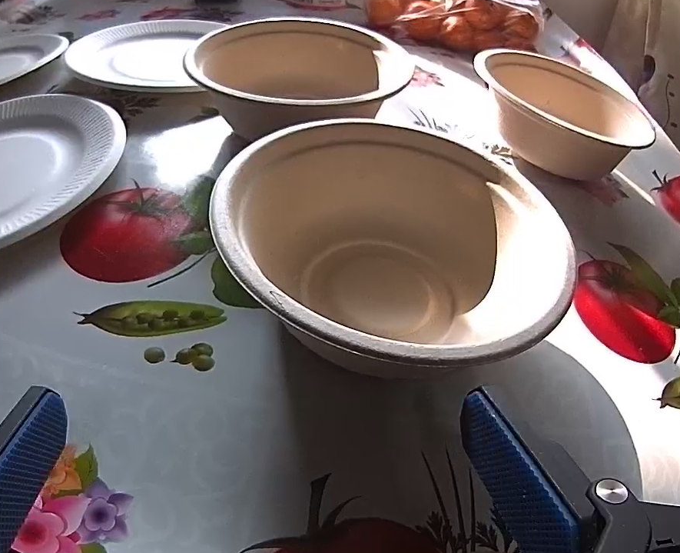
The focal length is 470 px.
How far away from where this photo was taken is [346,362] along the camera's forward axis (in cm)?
14.6

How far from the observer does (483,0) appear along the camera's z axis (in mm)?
414

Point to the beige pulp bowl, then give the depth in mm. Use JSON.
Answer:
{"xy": [396, 243], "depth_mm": 216}

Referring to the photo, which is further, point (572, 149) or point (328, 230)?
point (572, 149)

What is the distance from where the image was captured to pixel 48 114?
0.261 m

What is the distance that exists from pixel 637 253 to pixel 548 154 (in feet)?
0.265

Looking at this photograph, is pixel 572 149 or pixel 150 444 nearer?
pixel 150 444

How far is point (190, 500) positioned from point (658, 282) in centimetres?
25.7

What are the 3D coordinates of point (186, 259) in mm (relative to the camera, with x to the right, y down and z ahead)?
(-66, -7, 196)

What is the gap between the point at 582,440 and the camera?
0.157 meters

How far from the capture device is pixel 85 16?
1.499 feet

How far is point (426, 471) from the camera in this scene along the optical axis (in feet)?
0.473

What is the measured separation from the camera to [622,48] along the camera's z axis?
2.067ft

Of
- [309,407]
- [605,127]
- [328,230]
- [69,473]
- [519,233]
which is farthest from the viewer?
[605,127]

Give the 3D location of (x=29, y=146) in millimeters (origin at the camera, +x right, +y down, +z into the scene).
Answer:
(-193, -82, 243)

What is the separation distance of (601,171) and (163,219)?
0.849 ft

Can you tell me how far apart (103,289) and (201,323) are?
0.152 ft

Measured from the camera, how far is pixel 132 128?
0.880 ft
